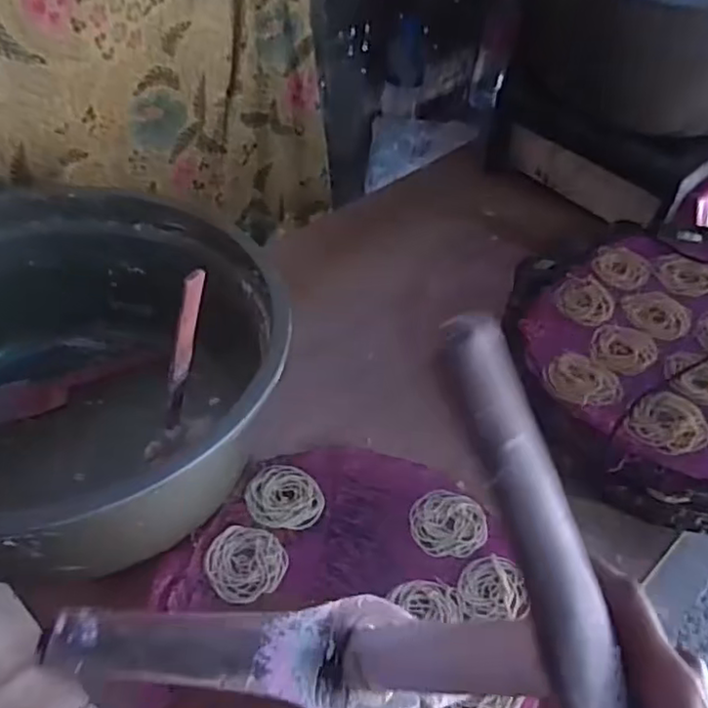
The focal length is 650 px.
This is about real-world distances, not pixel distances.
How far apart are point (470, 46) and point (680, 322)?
2.860 feet

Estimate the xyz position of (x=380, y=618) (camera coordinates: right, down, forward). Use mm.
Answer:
(14, 136, 317)

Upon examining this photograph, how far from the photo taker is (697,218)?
0.916 meters

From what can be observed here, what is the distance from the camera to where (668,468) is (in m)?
0.604

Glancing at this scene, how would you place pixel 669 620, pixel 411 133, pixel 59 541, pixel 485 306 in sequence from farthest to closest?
pixel 669 620
pixel 411 133
pixel 485 306
pixel 59 541

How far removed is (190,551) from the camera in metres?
0.583

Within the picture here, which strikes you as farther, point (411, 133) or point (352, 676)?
point (411, 133)

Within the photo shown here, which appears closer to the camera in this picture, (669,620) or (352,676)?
(352,676)

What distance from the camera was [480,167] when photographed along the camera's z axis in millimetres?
1129

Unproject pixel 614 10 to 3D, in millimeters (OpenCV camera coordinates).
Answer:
(305, -394, 812)

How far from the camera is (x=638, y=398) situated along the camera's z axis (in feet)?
2.152

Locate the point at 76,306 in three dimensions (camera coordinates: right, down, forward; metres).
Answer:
(-0.323, -0.051, 0.780)

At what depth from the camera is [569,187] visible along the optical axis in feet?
3.388

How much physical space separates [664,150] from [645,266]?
17.5cm

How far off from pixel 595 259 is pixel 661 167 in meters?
0.179

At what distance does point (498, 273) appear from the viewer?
91.4 centimetres

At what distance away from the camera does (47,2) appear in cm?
67.0

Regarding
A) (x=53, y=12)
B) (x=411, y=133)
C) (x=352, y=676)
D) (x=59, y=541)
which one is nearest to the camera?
(x=352, y=676)

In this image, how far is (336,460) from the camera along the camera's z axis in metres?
0.690

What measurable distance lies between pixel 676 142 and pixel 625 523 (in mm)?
504

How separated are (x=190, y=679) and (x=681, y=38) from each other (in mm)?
851

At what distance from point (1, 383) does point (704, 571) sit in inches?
66.89

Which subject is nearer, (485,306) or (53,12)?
(53,12)
